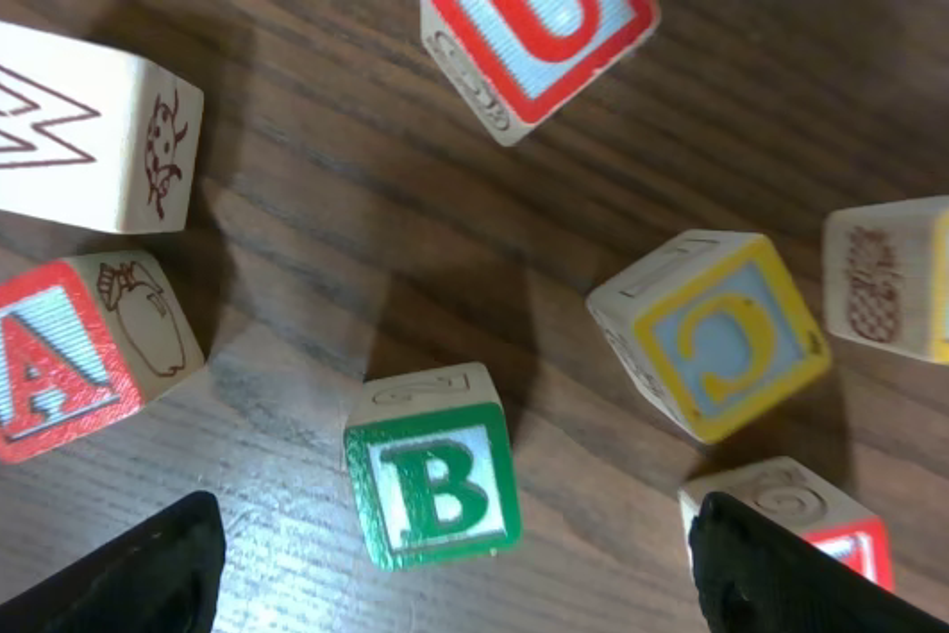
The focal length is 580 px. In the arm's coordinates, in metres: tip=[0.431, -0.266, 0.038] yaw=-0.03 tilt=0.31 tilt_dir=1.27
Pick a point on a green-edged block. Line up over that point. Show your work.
Green-edged block: pixel (431, 458)
Going straight down, the gripper lands at: (442, 493)
Offset right in the picture: about -0.002 m
Offset up in the picture: about 0.007 m
Picture right, in the arm's axes = (cos(yaw), sin(yaw)) = (cos(-0.03), sin(-0.03)) = (1.000, -0.030)
Picture up, in the arm's axes = (-sin(yaw), cos(yaw)) = (0.030, 1.000)
Move = offset right * picture right + offset up * picture up = -0.002 * (1.000, -0.030) + 0.007 * (0.030, 1.000) = (-0.002, 0.007) m
Goal = tip + move = (0.431, -0.266) + (-0.002, 0.007) = (0.429, -0.259) m
Length of the move = sqrt((-0.002)^2 + 0.007^2) = 0.007 m
Already lined up (within 0.02 m)? 0.007 < 0.02, so yes
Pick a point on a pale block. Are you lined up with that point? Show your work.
Pale block: pixel (701, 313)
Going straight down, the gripper lands at: (442, 493)
Offset right in the picture: about 0.047 m
Offset up in the picture: about 0.034 m
Picture right, in the arm's axes = (cos(yaw), sin(yaw)) = (cos(-0.03), sin(-0.03)) = (1.000, -0.030)
Picture up, in the arm's axes = (-sin(yaw), cos(yaw)) = (0.030, 1.000)
Move = offset right * picture right + offset up * picture up = 0.047 * (1.000, -0.030) + 0.034 * (0.030, 1.000) = (0.048, 0.033) m
Goal = tip + move = (0.431, -0.266) + (0.048, 0.033) = (0.479, -0.233) m
Length of the move = sqrt(0.048^2 + 0.033^2) = 0.058 m
Lined up (within 0.02 m)? 0.058 >= 0.02, so no
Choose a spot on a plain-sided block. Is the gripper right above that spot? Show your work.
Plain-sided block: pixel (74, 117)
Going straight down, the gripper lands at: (442, 493)
Offset right in the picture: about -0.060 m
Offset up in the picture: about 0.066 m
Picture right, in the arm's axes = (cos(yaw), sin(yaw)) = (cos(-0.03), sin(-0.03)) = (1.000, -0.030)
Picture up, in the arm's axes = (-sin(yaw), cos(yaw)) = (0.030, 1.000)
Move = offset right * picture right + offset up * picture up = -0.060 * (1.000, -0.030) + 0.066 * (0.030, 1.000) = (-0.058, 0.068) m
Goal = tip + move = (0.431, -0.266) + (-0.058, 0.068) = (0.373, -0.198) m
Length of the move = sqrt((-0.058)^2 + 0.068^2) = 0.089 m
Lined up (within 0.02 m)? 0.089 >= 0.02, so no
